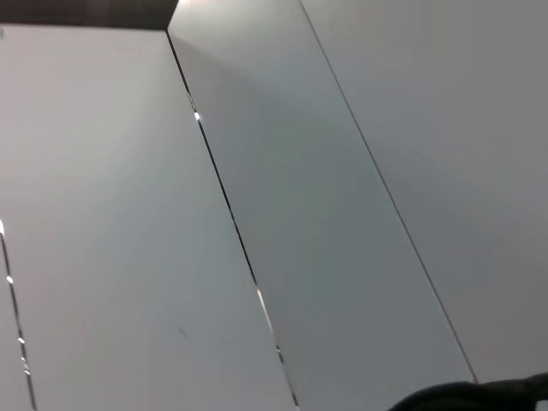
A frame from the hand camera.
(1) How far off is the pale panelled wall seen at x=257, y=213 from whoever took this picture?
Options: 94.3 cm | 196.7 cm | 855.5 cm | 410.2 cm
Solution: 94.3 cm
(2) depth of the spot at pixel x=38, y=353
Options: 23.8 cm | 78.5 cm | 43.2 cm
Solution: 78.5 cm
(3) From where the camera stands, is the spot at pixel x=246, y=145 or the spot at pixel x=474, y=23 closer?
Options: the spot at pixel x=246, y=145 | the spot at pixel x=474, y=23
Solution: the spot at pixel x=474, y=23
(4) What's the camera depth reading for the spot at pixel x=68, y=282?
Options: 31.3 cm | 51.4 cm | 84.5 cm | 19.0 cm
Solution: 84.5 cm
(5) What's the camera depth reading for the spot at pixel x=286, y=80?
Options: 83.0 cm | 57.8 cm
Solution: 83.0 cm
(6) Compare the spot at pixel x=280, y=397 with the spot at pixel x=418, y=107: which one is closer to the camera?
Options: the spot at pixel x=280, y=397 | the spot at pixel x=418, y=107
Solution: the spot at pixel x=418, y=107
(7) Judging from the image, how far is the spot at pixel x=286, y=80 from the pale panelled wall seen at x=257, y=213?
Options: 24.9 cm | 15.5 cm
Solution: 24.9 cm
